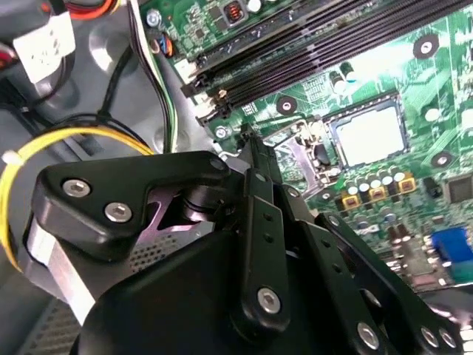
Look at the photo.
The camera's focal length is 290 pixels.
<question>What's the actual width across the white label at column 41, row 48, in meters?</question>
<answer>It's about 0.012 m across.</answer>
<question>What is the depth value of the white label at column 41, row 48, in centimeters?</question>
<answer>Depth: 8.9 cm.</answer>
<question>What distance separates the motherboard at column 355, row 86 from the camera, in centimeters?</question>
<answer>The motherboard at column 355, row 86 sits about 16.2 cm away.</answer>
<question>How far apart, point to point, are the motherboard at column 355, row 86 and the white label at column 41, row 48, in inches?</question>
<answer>It's about 5.8 in.</answer>
